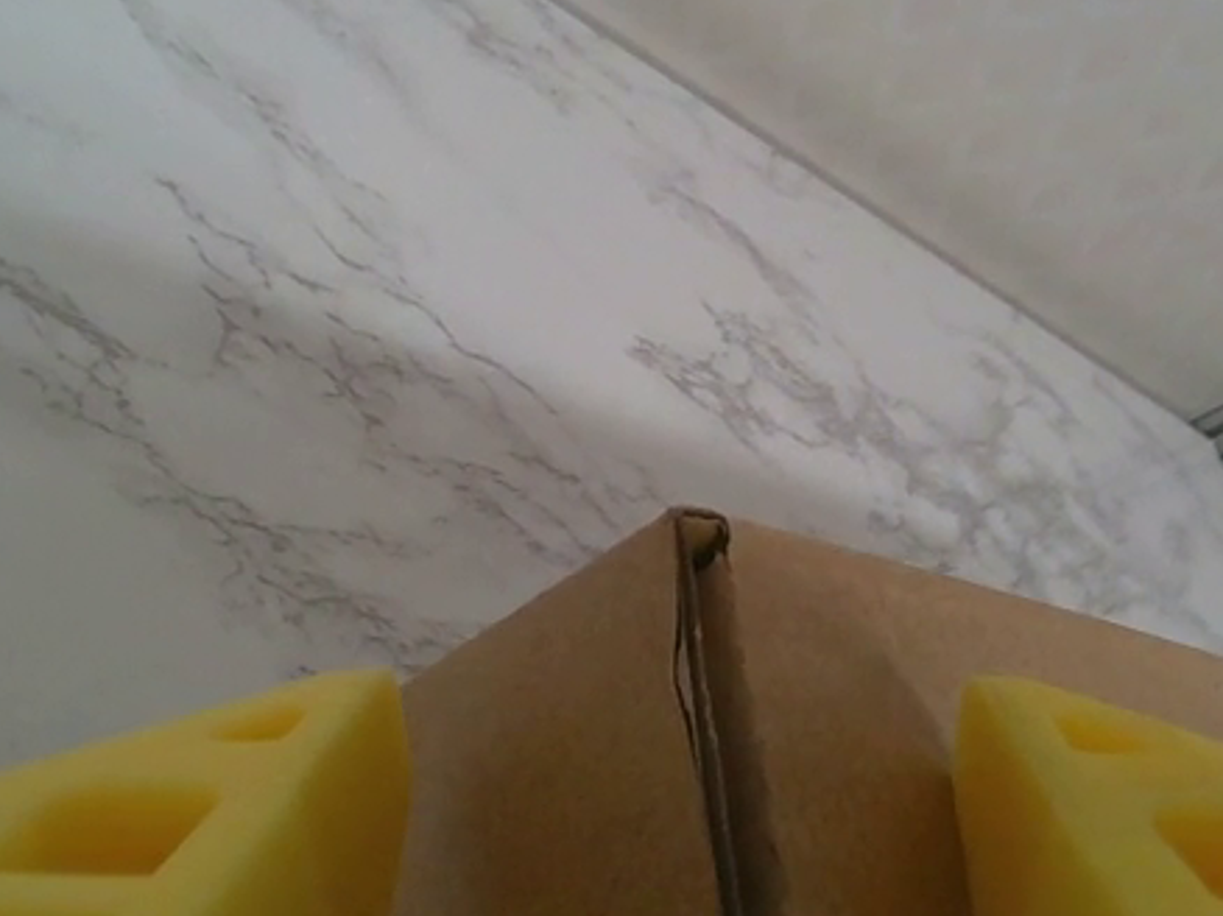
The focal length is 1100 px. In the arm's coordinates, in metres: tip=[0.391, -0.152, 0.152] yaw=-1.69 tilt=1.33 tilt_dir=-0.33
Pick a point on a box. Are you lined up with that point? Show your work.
Box: pixel (685, 855)
Going straight down, the gripper lands at: (677, 732)
Gap right in the image ≈ -0.001 m
Gap up in the image ≈ -0.011 m
Image right, in the arm's axes = (cos(yaw), sin(yaw)) = (cos(-1.69), sin(-1.69)) = (-0.119, -0.993)
Image up, in the arm's axes = (-sin(yaw), cos(yaw)) = (0.993, -0.119)
Move = gap right × image right + gap up × image up = -0.001 × (-0.119, -0.993) + (-0.011) × (0.993, -0.119) = (-0.011, 0.002) m
Goal = tip + move = (0.391, -0.152) + (-0.011, 0.002) = (0.380, -0.150) m
Length of the move = √((-0.011)² + 0.002²) = 0.011 m
Lined up (within 0.02 m)? 0.011 < 0.02, so yes
